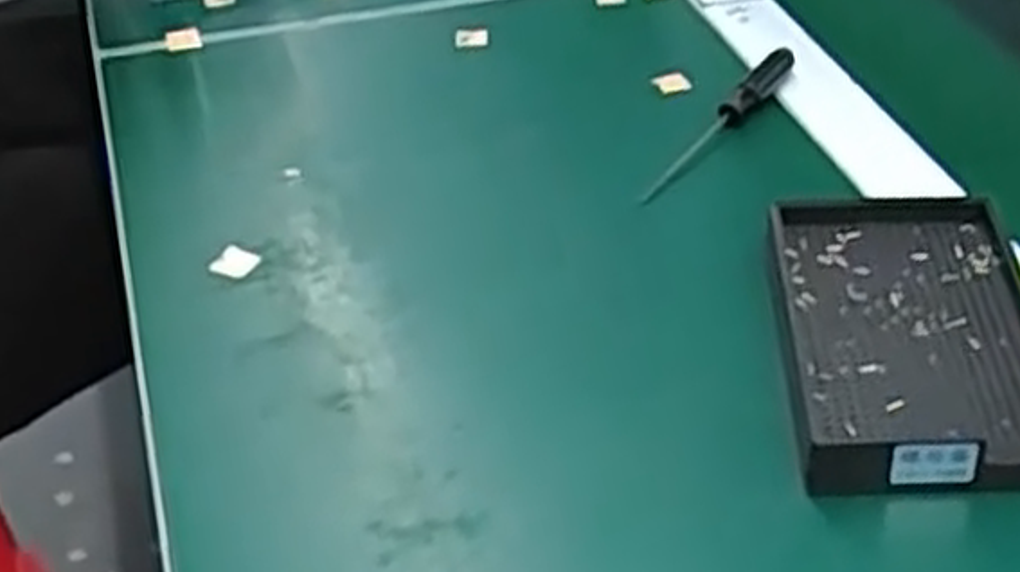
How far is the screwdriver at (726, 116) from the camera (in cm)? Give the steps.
Opposite edges: (792, 52), (641, 203)
Actual size across the line of sight ≈ 9.7 cm
Size in the image = √((792 − 641)² + (203 − 52)²) = 214 px
Focal length ≈ 1360 px
Depth = focal length × actual size ÷ size in the image = 1360 × 9.7 ÷ 214 = 61.6 cm
